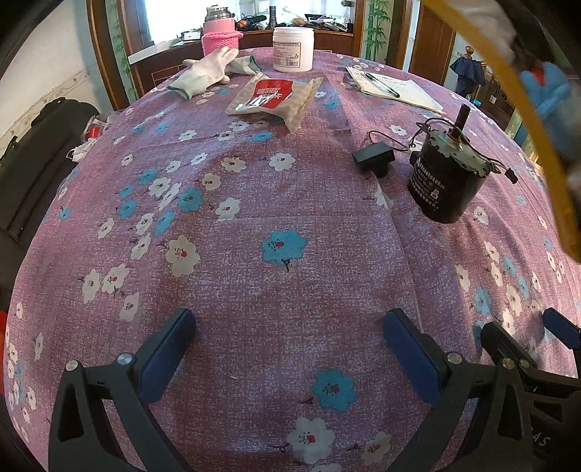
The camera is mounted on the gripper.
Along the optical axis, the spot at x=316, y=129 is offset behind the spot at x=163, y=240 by 7.8 centimeters.
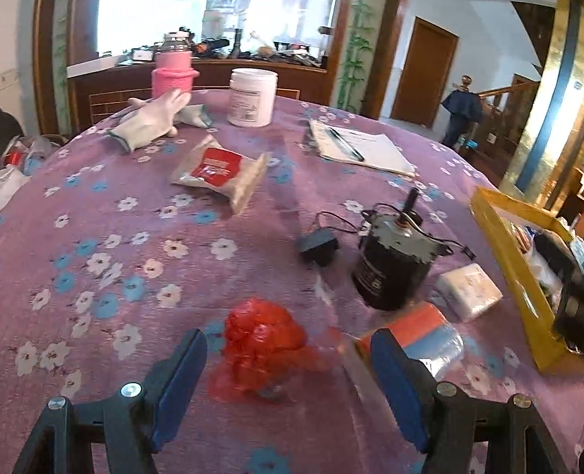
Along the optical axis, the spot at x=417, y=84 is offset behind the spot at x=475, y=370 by 387.5 centimeters.
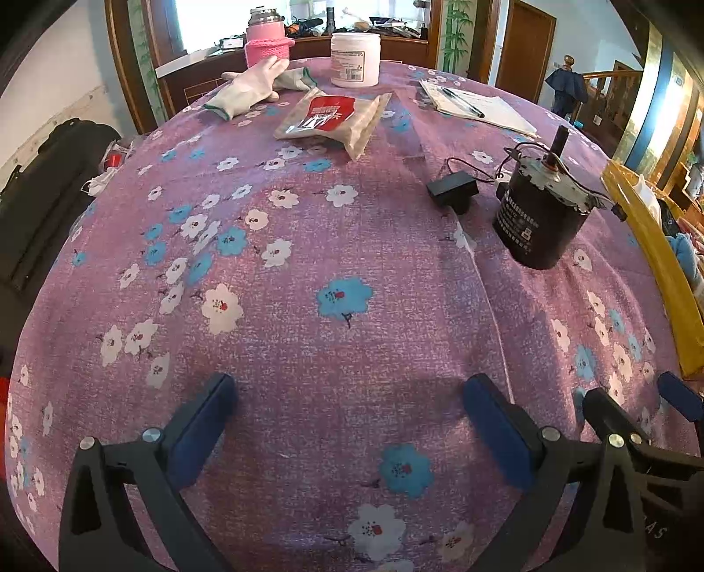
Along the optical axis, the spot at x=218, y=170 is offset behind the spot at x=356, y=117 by 2.9 centimeters.
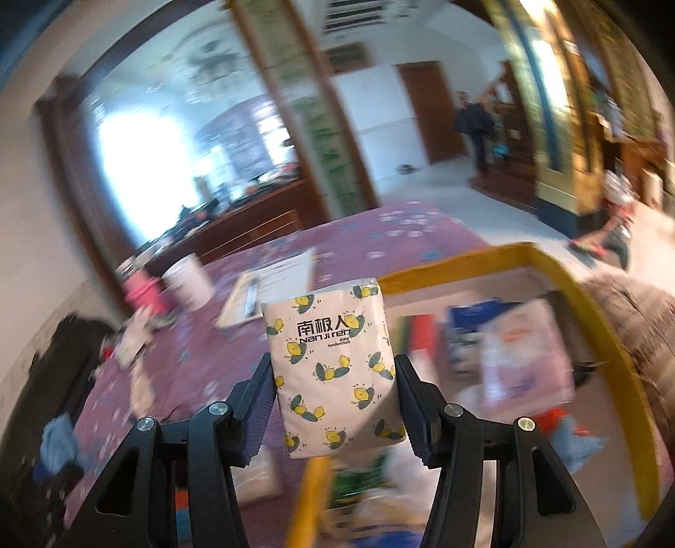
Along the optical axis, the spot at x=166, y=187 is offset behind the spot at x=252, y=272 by 69.8 centimeters.
